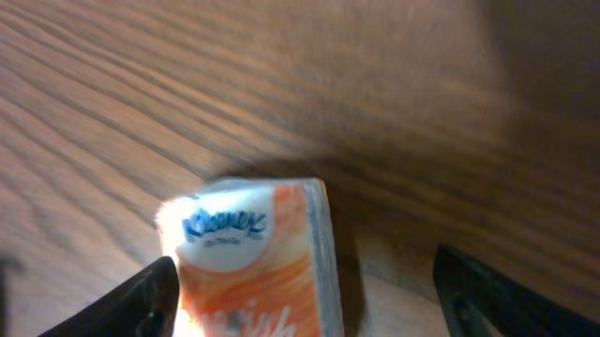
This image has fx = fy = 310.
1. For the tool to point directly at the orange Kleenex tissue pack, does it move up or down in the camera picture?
Up.
